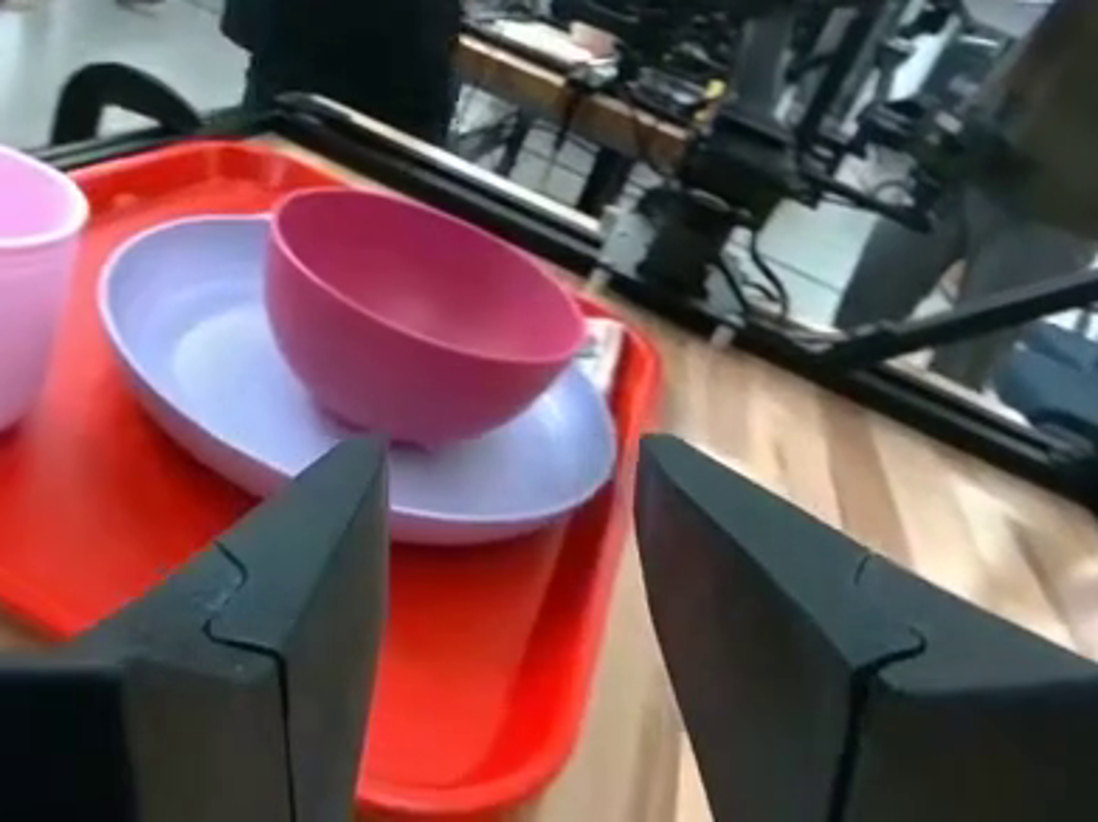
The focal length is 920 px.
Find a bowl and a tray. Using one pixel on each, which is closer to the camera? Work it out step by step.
Bowl: pixel (432, 305), depth ≈ 47.0 cm
Tray: pixel (57, 513), depth ≈ 31.6 cm
Depths: 31.6 < 47.0
Closer: tray
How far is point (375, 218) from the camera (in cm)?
46.0
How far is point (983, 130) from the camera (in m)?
1.72
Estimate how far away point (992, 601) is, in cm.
50.9
